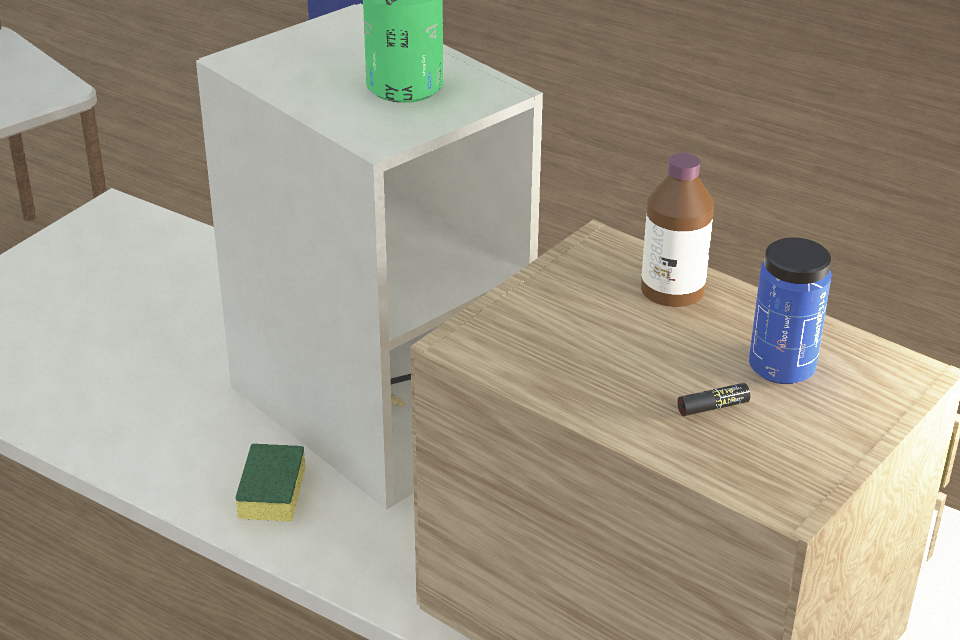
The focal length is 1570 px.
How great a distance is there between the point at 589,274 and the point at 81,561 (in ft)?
4.45

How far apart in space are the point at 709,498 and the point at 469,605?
395 mm

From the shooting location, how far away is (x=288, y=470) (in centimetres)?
183.0

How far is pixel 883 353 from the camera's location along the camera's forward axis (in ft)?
4.92

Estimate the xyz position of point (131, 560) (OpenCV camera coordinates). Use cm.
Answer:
(-58.4, 40.3, 262.7)

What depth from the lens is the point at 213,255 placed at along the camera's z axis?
227.0cm

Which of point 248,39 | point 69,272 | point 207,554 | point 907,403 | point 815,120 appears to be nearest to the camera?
point 907,403

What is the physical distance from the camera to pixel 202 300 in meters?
2.18

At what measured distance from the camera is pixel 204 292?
2.19m

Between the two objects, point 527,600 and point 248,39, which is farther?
point 248,39

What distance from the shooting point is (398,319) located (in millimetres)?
1731

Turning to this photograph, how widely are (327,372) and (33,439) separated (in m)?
0.40

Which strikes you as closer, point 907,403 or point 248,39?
point 907,403

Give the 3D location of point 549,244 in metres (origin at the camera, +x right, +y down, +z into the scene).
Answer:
(0.153, -0.166, 3.442)

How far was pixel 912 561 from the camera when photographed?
158.5cm

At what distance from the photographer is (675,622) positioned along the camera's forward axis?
1.43 metres

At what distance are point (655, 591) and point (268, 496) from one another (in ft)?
1.78

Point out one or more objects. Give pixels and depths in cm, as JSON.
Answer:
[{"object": "jar", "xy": [790, 310], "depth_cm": 140.5}, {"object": "sponge", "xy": [270, 482], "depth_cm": 181.3}]
